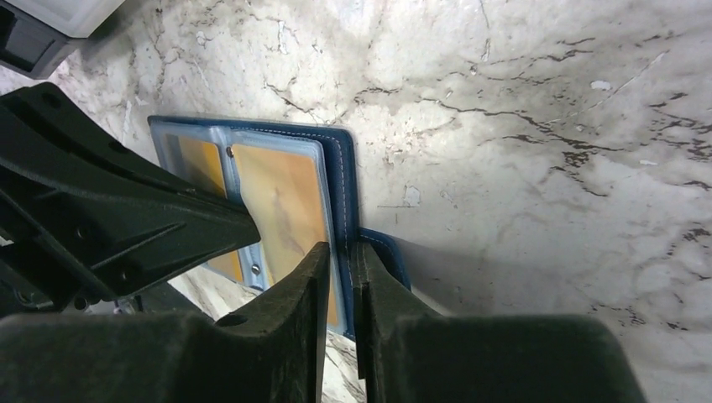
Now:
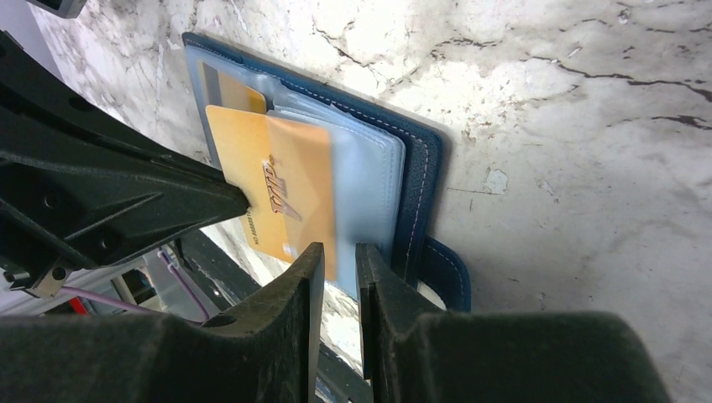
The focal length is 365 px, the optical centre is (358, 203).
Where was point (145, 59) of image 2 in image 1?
[112, 114]
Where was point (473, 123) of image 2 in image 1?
[390, 151]
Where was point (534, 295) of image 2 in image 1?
[453, 290]
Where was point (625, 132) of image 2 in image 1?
[489, 149]
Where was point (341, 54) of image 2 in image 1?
[287, 103]
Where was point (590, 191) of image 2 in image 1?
[476, 196]
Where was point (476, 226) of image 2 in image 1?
[402, 236]
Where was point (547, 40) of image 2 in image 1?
[430, 87]
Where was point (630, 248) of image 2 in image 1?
[509, 238]
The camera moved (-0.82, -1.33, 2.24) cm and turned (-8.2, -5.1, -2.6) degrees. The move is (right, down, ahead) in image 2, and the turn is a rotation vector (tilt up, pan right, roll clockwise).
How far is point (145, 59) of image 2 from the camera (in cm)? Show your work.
Same point in image 1: (112, 114)
Lens distortion: small
With the camera's turn undone = (112, 114) rotated by (8.2, 5.1, 2.6) degrees = (152, 52)
Disparity in x = 152 − 145 = 7 px, too small to triangulate
Depth by eye ≈ 26.3 cm
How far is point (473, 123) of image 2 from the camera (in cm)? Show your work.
Same point in image 1: (390, 151)
Lens distortion: small
With the camera's turn undone = (390, 151) rotated by (8.2, 5.1, 2.6) degrees = (428, 98)
Disparity in x = 428 − 473 = -45 px
Pixels from centre = 428 − 358 = 70 px
Depth = (focal length × move right − pixels from centre × move ahead) ÷ disparity = (365 × (-0.82) − 70 × 2.24) ÷ (-45) = (-299.3 − 156.8) ÷ (-45) = -456.1 ÷ (-45) = 10.1 cm
